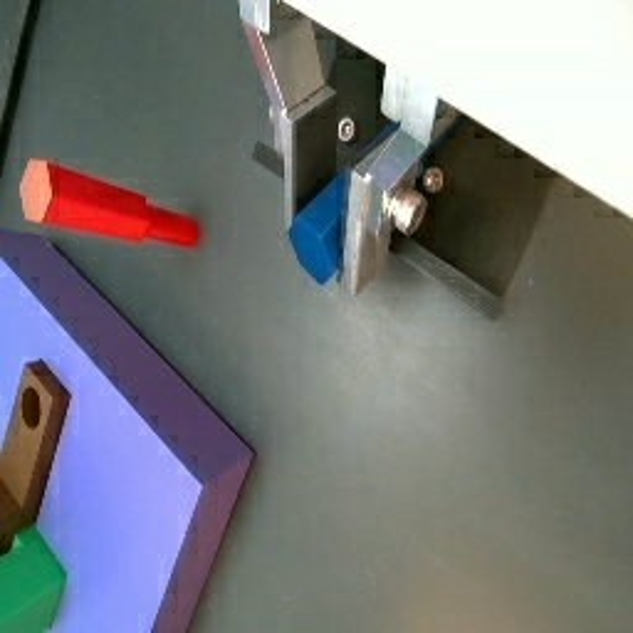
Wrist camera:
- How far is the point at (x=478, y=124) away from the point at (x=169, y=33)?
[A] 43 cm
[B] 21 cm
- B
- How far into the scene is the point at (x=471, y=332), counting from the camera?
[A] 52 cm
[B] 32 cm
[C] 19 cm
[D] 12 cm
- C
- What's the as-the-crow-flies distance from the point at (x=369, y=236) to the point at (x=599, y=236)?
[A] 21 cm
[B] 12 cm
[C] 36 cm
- B
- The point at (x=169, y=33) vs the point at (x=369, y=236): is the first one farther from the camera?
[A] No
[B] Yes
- B
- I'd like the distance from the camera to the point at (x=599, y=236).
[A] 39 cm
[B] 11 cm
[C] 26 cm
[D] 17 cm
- D
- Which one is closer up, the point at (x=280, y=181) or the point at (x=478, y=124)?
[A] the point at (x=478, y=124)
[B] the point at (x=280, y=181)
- A
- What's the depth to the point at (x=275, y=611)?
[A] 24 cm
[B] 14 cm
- A
